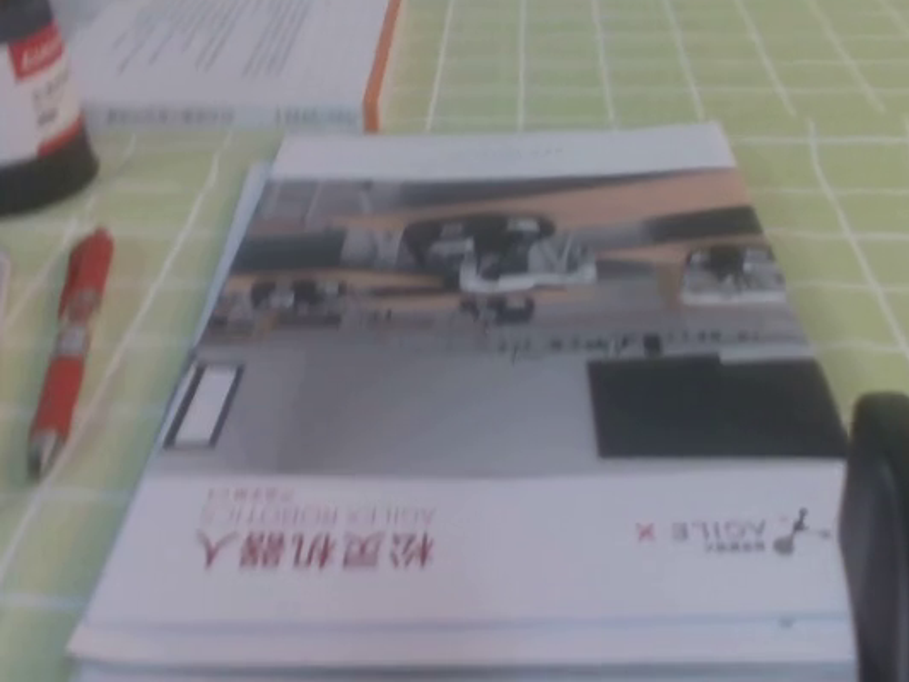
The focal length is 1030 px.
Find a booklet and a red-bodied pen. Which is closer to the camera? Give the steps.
Booklet: at (503, 416), depth ≈ 32.8 cm
Red-bodied pen: at (89, 262), depth ≈ 40.6 cm
Comparison: 32.8 < 40.6
Closer to the camera: booklet
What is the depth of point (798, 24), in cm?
64.4
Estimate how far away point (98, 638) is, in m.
0.26
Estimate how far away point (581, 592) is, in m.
0.27
